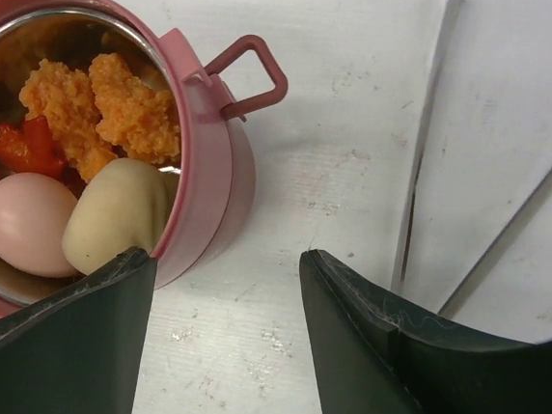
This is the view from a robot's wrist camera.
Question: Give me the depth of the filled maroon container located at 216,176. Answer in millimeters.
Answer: approx. 186 millimeters

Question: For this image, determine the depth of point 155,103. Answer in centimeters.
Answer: approx. 19 centimeters

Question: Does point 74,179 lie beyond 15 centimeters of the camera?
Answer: yes

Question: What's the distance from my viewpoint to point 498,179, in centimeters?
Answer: approx. 30 centimeters

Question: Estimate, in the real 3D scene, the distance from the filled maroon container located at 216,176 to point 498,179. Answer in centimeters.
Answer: approx. 21 centimeters

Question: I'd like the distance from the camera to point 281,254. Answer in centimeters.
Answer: approx. 32 centimeters

